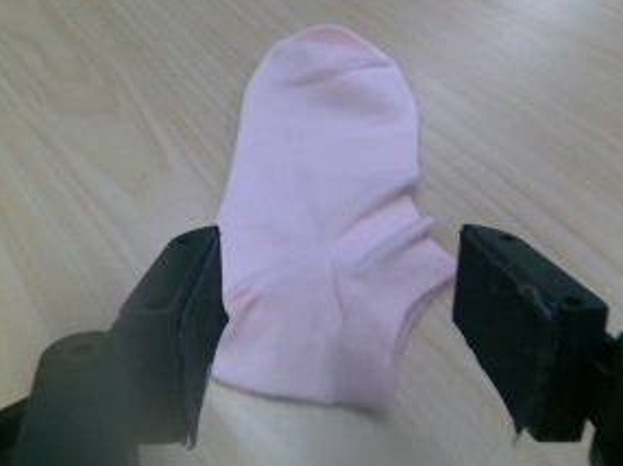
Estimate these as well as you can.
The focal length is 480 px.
the sock located at column 334, row 264 aperture needed: 8 centimetres
